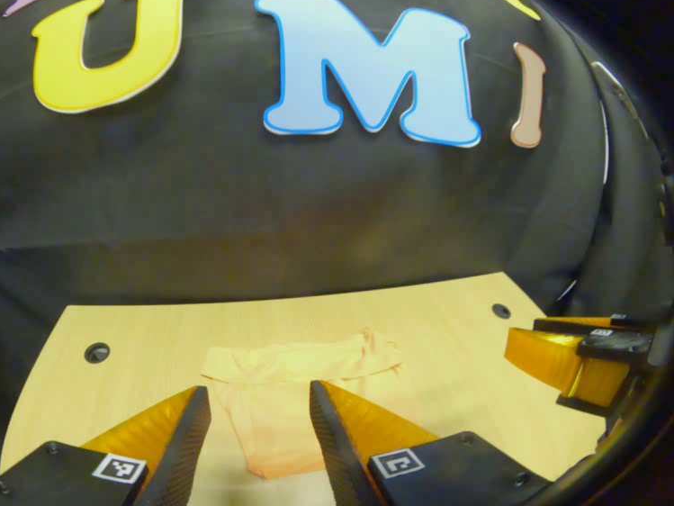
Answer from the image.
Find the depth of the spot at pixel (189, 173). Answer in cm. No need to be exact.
41 cm.
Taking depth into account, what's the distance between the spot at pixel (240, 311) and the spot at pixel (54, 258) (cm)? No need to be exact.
46 cm.
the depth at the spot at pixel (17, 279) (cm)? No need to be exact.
38 cm.
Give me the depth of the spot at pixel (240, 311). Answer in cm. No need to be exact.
57 cm.
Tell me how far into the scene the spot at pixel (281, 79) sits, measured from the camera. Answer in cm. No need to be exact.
36 cm.
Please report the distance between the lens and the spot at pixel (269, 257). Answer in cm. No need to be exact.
55 cm.
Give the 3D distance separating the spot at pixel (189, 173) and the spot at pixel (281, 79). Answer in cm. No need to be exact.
23 cm.
